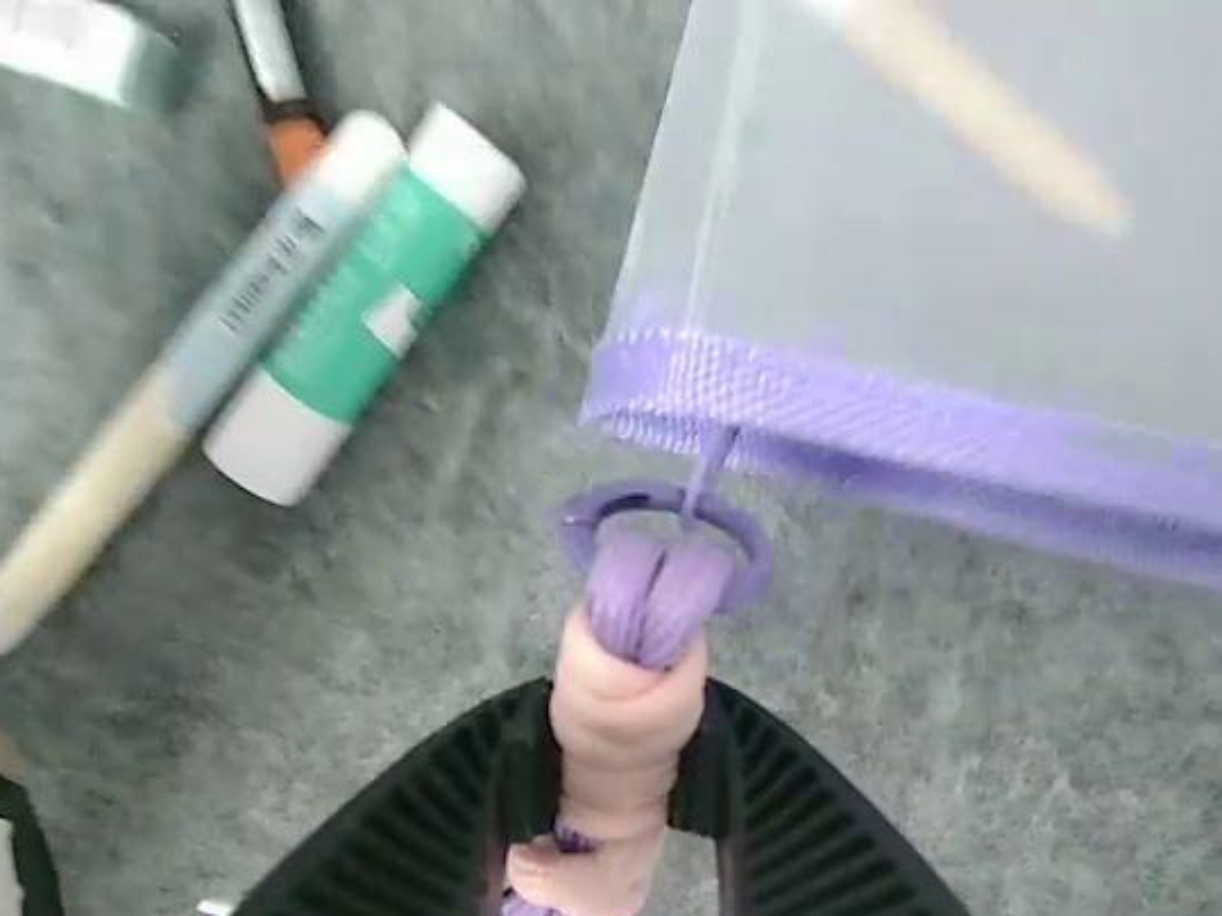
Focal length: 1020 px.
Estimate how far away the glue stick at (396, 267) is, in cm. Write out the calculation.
Real size ≈ 8.2 cm
Endpoints: (245, 489), (484, 139)
Size in the image = sqrt((484 - 245)^2 + (489 - 139)^2) = 424 px
Distance from the camera = focal length * real size / size in the image = 1020 * 8.2 / 424 = 19.7 cm
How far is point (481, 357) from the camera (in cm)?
21.2
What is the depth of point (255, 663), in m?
0.224
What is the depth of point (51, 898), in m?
0.235
